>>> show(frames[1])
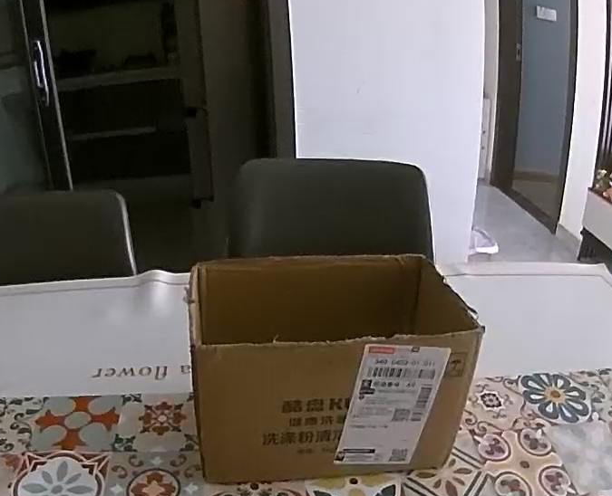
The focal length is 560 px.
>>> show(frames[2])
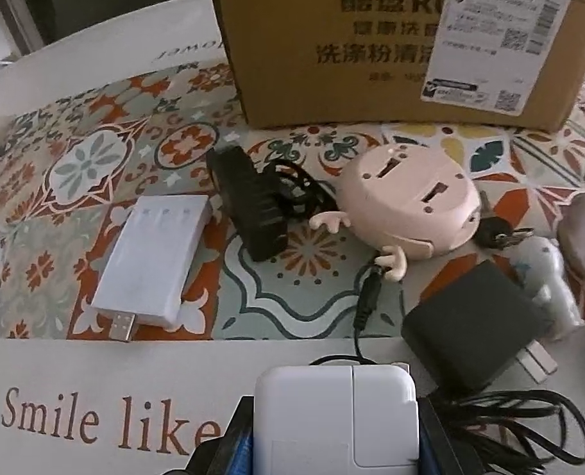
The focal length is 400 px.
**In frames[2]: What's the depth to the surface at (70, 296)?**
approx. 21.5 centimeters

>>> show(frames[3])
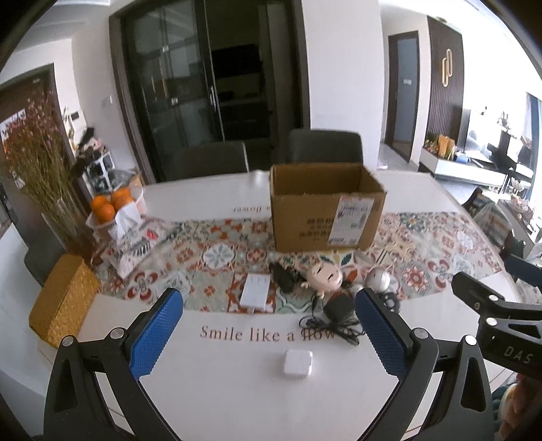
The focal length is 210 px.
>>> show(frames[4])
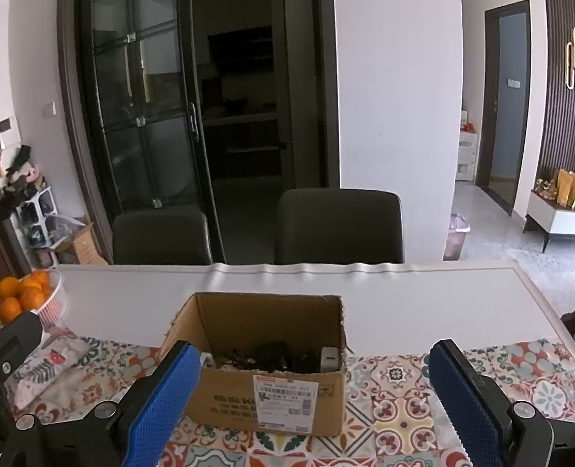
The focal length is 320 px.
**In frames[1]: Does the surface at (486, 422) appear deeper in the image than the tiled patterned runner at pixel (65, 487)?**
yep

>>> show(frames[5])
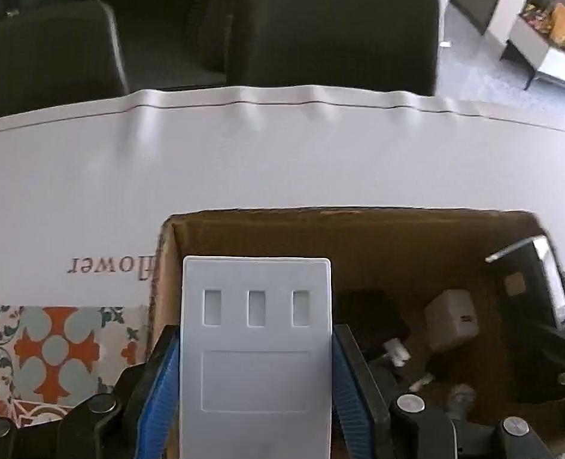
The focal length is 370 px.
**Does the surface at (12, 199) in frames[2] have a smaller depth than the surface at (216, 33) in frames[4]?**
yep

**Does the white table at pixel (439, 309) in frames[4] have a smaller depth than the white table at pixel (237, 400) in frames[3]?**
nope

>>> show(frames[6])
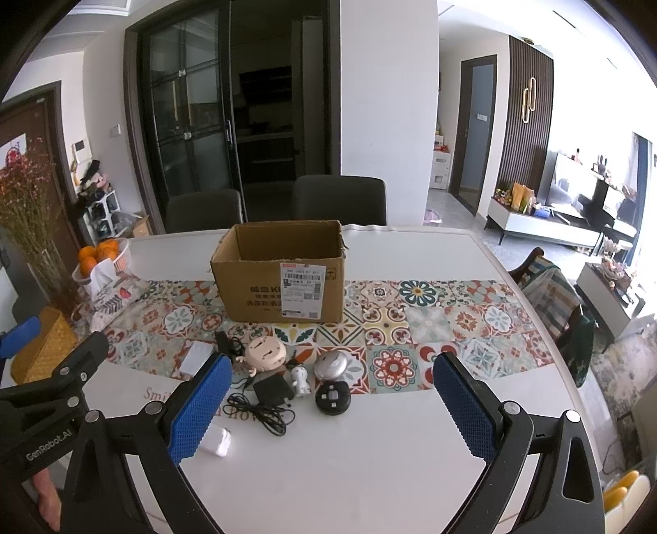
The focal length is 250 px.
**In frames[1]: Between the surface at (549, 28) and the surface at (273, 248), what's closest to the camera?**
the surface at (273, 248)

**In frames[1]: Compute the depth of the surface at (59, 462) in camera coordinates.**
approx. 47.5 centimeters

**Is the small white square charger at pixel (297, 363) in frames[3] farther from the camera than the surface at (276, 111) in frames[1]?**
nope

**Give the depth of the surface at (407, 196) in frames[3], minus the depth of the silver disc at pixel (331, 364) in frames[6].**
22.7 centimeters

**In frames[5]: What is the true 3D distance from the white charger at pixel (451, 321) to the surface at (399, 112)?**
approx. 31.2 centimeters

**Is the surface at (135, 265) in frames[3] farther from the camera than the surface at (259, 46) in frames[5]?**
nope

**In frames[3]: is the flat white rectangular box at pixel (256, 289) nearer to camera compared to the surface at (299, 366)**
nope

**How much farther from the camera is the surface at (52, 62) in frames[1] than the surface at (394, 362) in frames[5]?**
129.4 centimeters

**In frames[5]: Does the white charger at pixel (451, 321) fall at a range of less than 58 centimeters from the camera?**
yep

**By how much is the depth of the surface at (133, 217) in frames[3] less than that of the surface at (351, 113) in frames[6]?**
77.9 centimeters

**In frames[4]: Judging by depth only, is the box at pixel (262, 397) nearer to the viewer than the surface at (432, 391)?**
yep

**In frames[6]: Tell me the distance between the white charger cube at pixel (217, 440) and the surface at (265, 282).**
approx. 27.4 centimeters

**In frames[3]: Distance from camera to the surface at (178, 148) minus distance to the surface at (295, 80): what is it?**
approx. 34.9 centimeters

